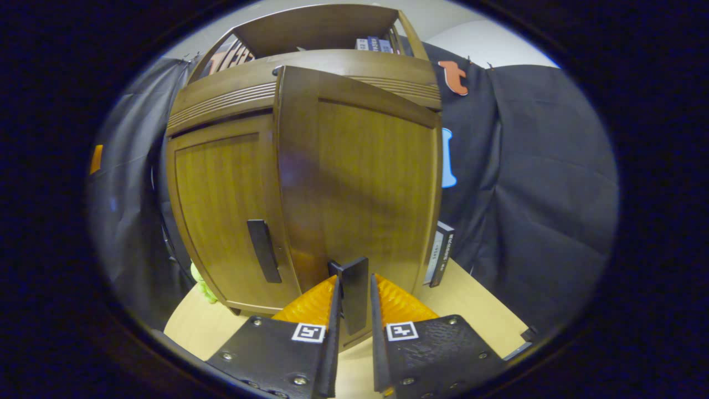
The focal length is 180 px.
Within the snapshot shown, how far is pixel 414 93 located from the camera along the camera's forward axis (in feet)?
0.719

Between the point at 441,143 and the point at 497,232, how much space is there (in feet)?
2.692

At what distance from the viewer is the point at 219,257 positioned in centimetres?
24.3

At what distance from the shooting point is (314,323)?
7.5 centimetres

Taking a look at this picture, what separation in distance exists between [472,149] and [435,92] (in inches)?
24.06

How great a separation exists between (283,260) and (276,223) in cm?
7.3

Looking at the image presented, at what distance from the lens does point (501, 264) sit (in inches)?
26.57

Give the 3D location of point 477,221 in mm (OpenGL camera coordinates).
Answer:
(638, -109, -782)

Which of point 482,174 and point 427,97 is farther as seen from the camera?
point 482,174

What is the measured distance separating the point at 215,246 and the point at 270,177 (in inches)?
7.25

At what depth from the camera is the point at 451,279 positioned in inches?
19.90

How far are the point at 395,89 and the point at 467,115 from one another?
2.253 feet

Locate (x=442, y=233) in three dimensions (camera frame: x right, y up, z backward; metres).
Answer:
(0.247, -0.097, -0.462)

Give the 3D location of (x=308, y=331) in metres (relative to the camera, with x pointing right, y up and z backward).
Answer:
(-0.022, -0.069, -0.063)

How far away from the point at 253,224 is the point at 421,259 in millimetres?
298

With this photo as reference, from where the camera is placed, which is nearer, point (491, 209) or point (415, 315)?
point (415, 315)

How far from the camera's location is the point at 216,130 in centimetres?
18.9

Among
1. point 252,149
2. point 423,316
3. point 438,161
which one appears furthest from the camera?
point 438,161

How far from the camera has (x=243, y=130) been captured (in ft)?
0.650

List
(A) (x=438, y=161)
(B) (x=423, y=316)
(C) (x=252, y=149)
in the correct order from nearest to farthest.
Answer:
(B) (x=423, y=316), (C) (x=252, y=149), (A) (x=438, y=161)

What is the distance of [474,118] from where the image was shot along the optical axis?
637mm

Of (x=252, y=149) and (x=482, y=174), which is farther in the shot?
(x=482, y=174)

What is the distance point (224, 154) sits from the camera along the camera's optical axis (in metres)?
0.200
